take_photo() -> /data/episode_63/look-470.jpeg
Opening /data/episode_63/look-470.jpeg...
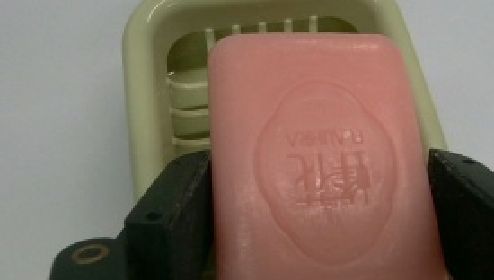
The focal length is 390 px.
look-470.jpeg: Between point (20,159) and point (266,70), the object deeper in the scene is point (20,159).
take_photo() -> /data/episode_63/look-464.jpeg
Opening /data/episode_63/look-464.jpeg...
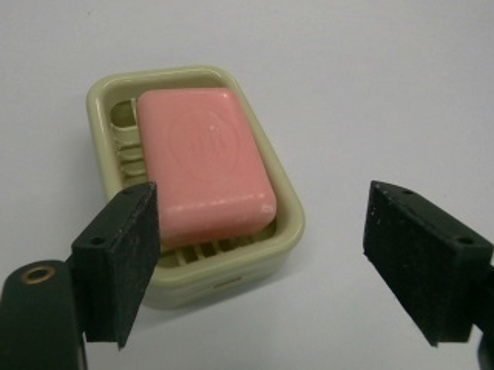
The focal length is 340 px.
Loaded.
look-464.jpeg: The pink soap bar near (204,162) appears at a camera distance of 15 cm.
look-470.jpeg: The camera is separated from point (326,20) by 13 cm.
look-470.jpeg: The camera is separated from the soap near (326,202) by 8 cm.
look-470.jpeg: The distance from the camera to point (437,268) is 8 cm.
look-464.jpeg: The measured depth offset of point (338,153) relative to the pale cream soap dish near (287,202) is 7 cm.
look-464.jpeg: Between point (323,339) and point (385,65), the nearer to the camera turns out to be point (323,339).
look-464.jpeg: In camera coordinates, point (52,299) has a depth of 6 cm.
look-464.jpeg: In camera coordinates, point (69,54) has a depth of 22 cm.
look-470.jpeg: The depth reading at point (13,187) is 13 cm.
